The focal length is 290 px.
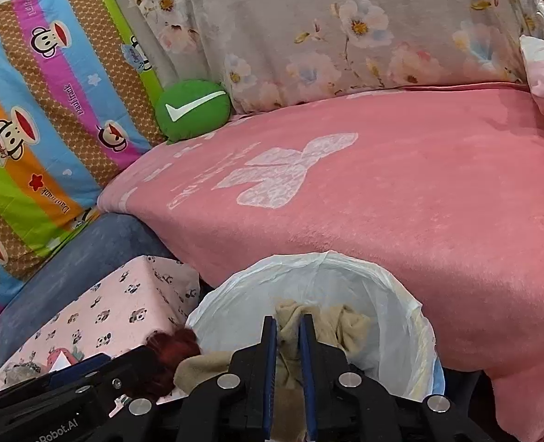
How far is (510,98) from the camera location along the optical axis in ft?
1.530

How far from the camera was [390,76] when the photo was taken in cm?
76.6

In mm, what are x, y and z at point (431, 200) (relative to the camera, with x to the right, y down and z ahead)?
(190, -29, 306)

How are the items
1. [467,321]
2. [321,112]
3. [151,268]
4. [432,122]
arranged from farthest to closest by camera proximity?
[321,112], [151,268], [432,122], [467,321]

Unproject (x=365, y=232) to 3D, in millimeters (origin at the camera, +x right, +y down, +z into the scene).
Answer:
(103, 11, 305)

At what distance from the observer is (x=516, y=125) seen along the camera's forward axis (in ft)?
1.189

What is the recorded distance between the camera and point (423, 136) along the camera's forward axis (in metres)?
0.451

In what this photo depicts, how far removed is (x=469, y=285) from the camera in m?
0.218

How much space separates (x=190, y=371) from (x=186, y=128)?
49.55 inches

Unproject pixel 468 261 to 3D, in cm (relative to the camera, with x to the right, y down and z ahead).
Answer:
(18.5, 3.3, 22.2)

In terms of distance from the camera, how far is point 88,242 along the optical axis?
87.0 centimetres

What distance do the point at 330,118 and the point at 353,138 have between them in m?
0.197

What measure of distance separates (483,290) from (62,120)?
1325mm

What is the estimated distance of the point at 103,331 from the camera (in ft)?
1.284

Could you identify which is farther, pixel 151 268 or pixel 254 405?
pixel 151 268

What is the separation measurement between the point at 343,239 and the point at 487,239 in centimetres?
16.2

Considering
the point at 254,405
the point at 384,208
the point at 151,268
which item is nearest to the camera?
the point at 254,405

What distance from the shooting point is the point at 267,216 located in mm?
407

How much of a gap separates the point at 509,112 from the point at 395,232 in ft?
1.507

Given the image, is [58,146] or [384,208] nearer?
[384,208]

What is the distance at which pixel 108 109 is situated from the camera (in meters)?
1.043

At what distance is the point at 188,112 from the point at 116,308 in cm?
101.7

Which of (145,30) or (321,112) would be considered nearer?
(321,112)
